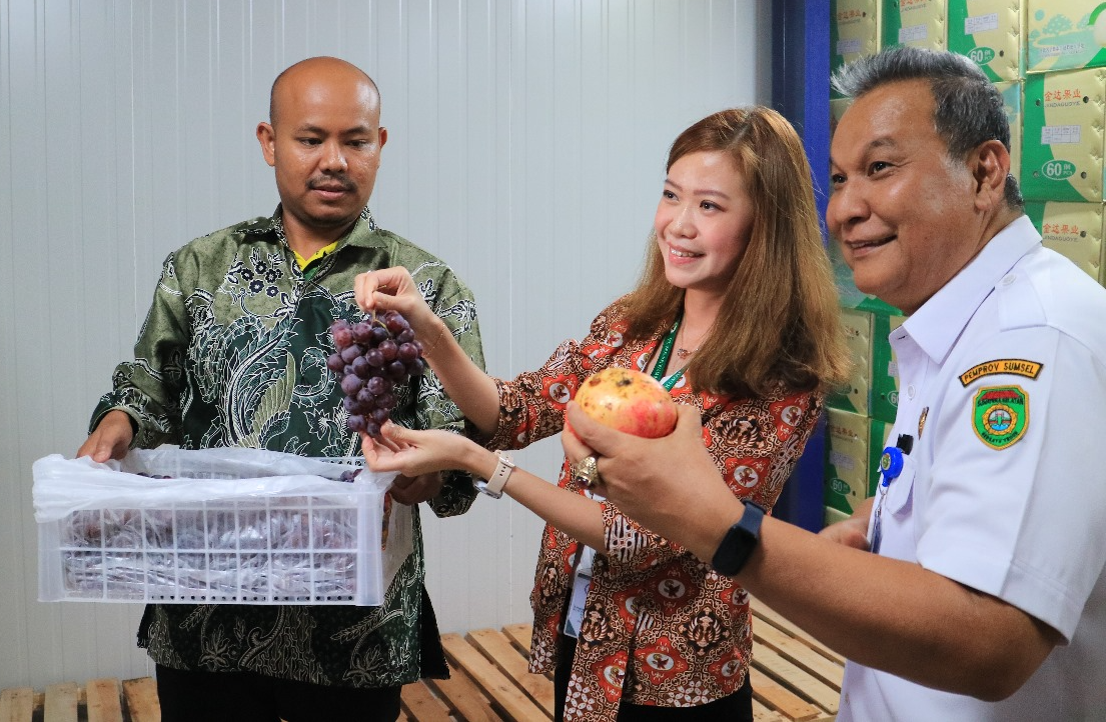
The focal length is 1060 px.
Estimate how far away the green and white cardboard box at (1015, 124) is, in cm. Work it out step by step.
Opposite edges: (1017, 80), (1017, 181)
Actual size: about 32.8 cm
Size in the image = 181 - 80 = 101 px
Distance = focal length * actual size / size in the image = 1060 * 32.8 / 101 = 344.2 cm
